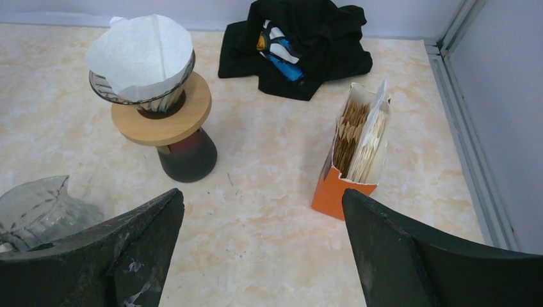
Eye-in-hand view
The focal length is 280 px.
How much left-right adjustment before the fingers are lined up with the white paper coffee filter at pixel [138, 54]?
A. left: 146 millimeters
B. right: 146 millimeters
A.
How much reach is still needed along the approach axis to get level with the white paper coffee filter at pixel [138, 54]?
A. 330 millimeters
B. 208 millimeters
B.
